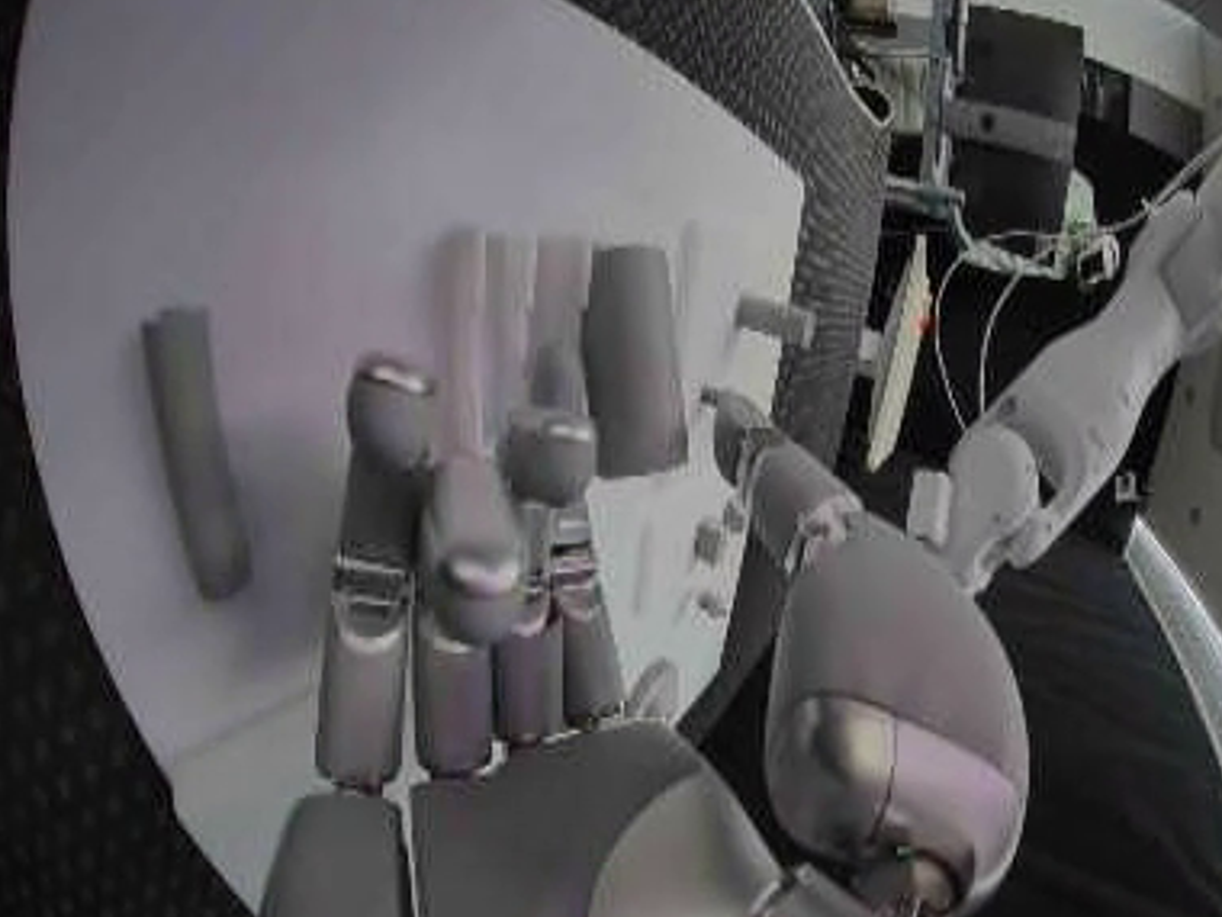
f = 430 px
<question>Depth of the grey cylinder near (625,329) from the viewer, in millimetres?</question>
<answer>127 millimetres</answer>
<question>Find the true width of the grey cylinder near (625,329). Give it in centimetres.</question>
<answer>2.8 centimetres</answer>
